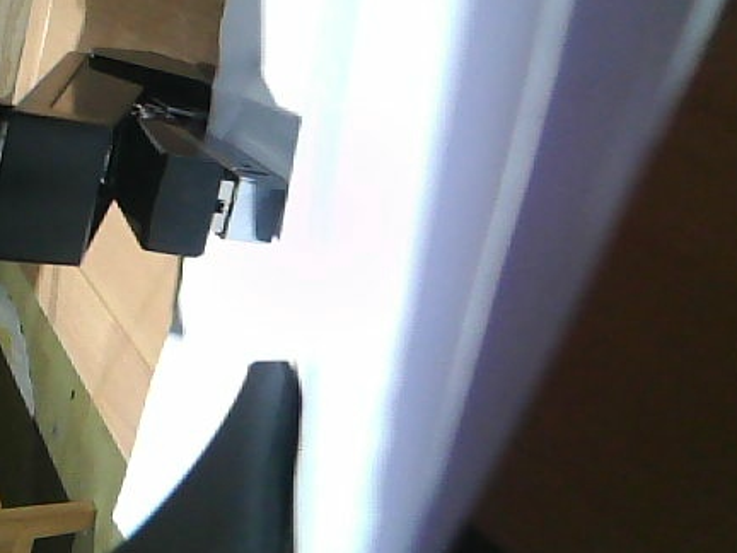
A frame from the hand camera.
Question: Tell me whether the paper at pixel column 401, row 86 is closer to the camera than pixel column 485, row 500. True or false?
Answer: true

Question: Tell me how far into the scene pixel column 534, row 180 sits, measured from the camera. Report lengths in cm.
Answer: 10 cm.

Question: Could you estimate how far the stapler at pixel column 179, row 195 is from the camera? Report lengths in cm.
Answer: About 18 cm.

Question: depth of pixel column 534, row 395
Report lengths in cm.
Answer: Around 16 cm.

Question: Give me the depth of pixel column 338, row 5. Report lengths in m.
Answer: I'd say 0.19 m.

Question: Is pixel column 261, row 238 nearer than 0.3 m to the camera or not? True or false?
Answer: true

